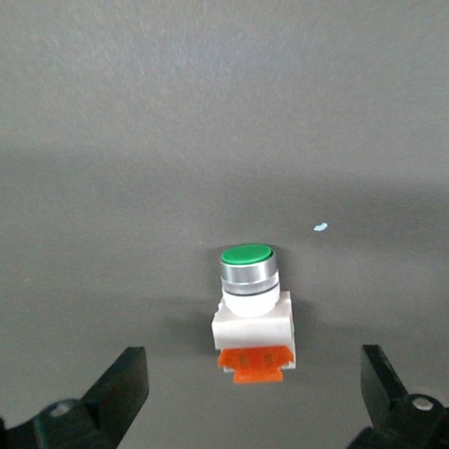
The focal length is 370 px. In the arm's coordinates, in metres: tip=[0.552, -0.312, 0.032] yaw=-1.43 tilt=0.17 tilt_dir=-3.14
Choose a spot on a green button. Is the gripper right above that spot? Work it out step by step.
Green button: at (244, 255)
Where the gripper would land: (257, 357)
Offset right in the picture ≈ -0.006 m
Offset up in the picture ≈ 0.046 m
Picture right, in the arm's axes = (cos(yaw), sin(yaw)) = (cos(-1.43), sin(-1.43)) = (0.140, -0.990)
Picture up, in the arm's axes = (-sin(yaw), cos(yaw)) = (0.990, 0.140)
Move = offset right * picture right + offset up * picture up = -0.006 * (0.140, -0.990) + 0.046 * (0.990, 0.140) = (0.045, 0.012) m
Target = tip + move = (0.552, -0.312) + (0.045, 0.012) = (0.597, -0.300) m
Length of the move = sqrt(0.045^2 + 0.012^2) = 0.047 m
Lined up (within 0.02 m)? 0.047 >= 0.02, so no
